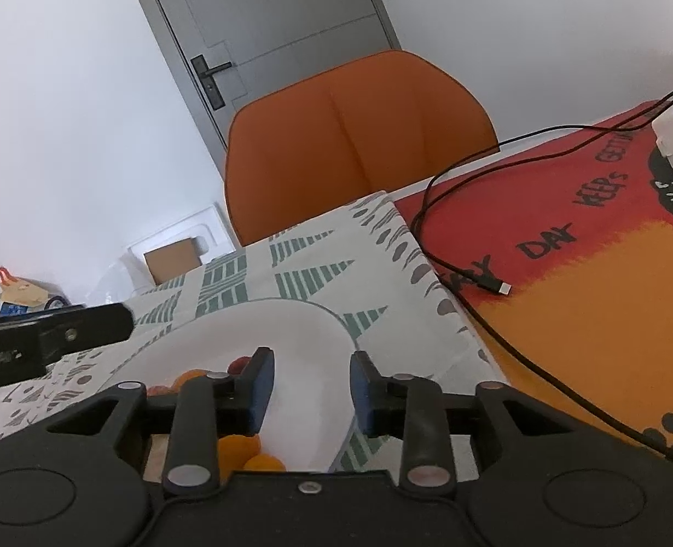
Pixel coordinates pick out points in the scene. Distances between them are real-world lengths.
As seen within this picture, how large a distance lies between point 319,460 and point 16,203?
199.8cm

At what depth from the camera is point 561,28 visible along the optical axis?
0.596 metres

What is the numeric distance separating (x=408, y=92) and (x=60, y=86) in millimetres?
1501

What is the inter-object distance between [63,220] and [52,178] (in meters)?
0.202

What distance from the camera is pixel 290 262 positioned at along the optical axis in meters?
0.395

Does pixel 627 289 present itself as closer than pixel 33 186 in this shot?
Yes

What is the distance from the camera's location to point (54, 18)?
3.792ft

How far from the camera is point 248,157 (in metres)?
0.656

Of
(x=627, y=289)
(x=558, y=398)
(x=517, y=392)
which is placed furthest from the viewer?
(x=627, y=289)

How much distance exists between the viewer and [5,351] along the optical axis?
0.326ft

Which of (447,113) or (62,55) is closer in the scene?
(447,113)

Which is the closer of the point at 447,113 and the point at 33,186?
the point at 447,113

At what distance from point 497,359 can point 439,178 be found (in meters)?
0.305

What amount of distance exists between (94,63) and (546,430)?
71.56 inches

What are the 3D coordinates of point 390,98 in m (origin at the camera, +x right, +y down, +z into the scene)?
(0.099, -0.309, 0.675)

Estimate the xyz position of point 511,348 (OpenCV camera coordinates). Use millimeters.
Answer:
(97, 42, 210)

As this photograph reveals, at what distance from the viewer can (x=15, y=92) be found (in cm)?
124.5

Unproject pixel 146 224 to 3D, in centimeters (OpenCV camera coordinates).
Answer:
(-81.8, -20.8, 162.4)

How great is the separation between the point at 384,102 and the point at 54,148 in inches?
59.33

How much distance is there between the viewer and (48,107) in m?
1.320

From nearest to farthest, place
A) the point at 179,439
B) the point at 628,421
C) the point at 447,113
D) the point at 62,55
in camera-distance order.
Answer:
1. the point at 179,439
2. the point at 628,421
3. the point at 447,113
4. the point at 62,55

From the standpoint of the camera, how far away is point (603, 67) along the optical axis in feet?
1.798

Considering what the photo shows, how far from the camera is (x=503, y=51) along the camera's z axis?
84.1 centimetres
